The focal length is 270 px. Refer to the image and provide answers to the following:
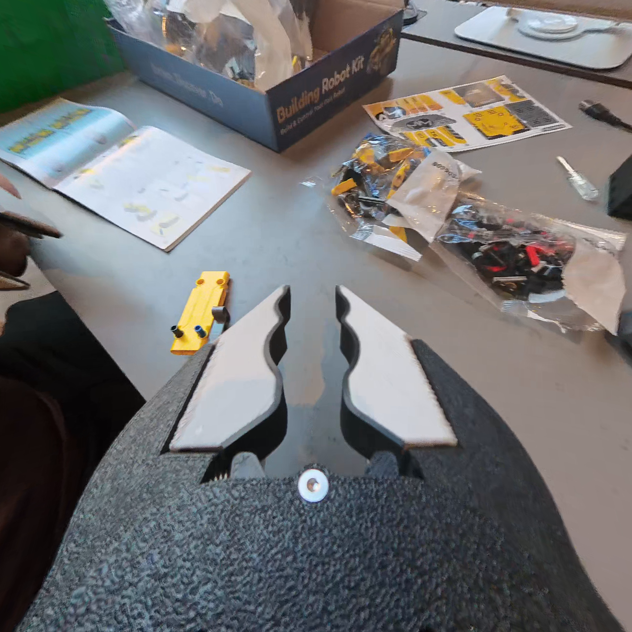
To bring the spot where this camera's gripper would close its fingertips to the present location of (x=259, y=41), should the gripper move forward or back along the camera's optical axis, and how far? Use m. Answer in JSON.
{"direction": "forward", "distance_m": 0.090}

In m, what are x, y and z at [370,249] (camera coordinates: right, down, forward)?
(0.046, -0.056, 0.225)

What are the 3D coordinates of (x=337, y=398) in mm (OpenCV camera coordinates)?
(14, 53, 170)

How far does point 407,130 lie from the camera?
30.1 centimetres

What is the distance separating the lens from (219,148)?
1.012 ft

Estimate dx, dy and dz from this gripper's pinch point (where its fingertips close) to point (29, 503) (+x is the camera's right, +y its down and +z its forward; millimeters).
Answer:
(-228, 163, 59)

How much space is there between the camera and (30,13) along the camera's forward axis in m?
0.335

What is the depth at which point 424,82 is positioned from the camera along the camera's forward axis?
0.351 metres

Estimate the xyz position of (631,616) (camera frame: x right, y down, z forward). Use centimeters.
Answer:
(13.9, 13.2, 11.7)

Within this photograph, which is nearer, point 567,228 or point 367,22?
point 567,228

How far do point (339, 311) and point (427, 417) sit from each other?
7.9cm

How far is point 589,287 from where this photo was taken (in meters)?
0.161

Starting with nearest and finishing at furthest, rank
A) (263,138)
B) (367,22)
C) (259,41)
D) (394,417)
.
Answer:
(394,417) → (259,41) → (263,138) → (367,22)

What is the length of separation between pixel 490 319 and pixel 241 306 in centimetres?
18.3

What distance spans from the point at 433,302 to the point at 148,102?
46.3 centimetres

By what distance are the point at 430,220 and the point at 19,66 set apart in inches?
22.70

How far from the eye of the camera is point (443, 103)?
322mm

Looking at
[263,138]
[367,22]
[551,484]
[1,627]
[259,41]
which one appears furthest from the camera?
[367,22]

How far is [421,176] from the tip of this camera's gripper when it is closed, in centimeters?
15.3

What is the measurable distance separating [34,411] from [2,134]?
36.6 centimetres

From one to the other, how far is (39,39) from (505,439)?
64.2 cm

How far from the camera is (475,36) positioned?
39.4 centimetres

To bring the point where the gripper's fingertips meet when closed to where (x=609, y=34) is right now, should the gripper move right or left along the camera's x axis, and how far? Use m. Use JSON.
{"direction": "right", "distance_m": 0.407}

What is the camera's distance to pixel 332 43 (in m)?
0.391

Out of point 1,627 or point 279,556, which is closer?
point 279,556

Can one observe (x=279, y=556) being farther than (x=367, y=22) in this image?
No

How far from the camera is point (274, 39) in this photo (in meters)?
0.240
